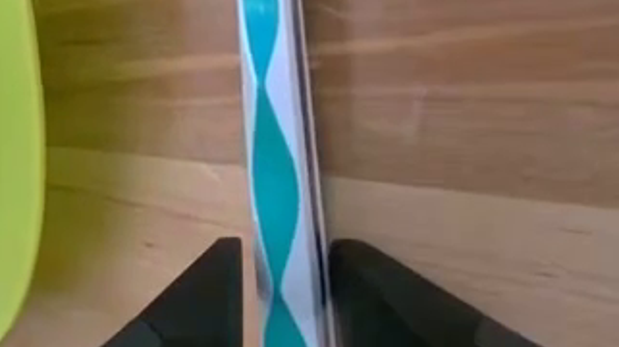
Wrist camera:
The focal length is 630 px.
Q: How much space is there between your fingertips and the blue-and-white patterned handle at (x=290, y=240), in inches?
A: ~0.4 in.
